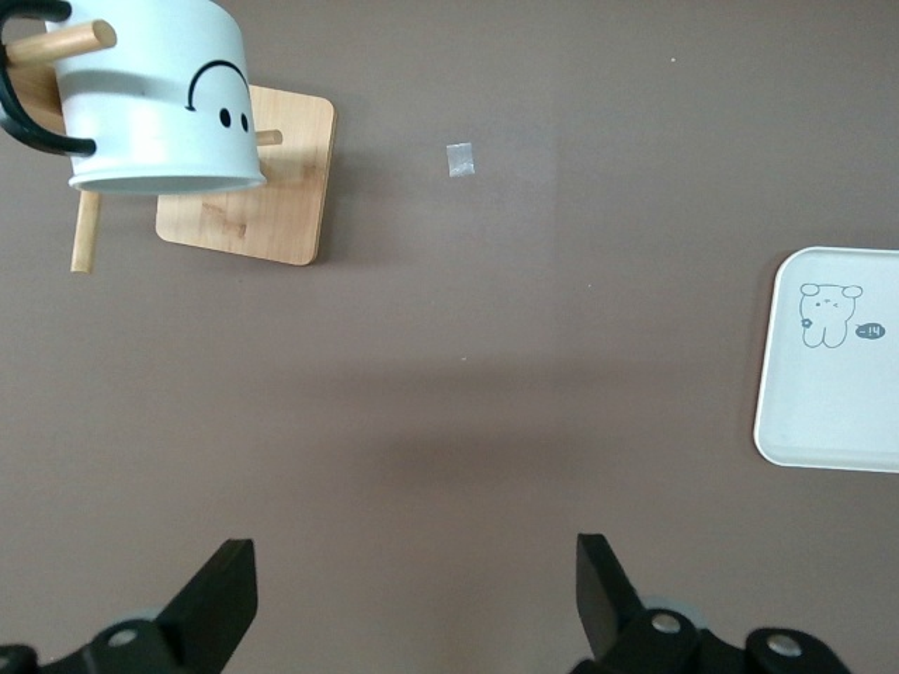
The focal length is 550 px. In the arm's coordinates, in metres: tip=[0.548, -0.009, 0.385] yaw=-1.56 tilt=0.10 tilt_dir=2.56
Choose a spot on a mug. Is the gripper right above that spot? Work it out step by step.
Mug: pixel (158, 111)
Where the gripper would land: (465, 338)
Offset right in the picture ≈ -0.130 m
Offset up in the picture ≈ 0.155 m
Picture right, in the arm's axes = (cos(yaw), sin(yaw)) = (cos(-1.56), sin(-1.56)) = (0.011, -1.000)
Picture up, in the arm's axes = (-sin(yaw), cos(yaw)) = (1.000, 0.011)
Move = offset right * picture right + offset up * picture up = -0.130 * (0.011, -1.000) + 0.155 * (1.000, 0.011) = (0.154, 0.132) m
Goal = tip + move = (0.548, -0.009) + (0.154, 0.132) = (0.702, 0.123) m
Length of the move = sqrt(0.154^2 + 0.132^2) = 0.203 m
Lined up (within 0.02 m)? 0.203 >= 0.02, so no
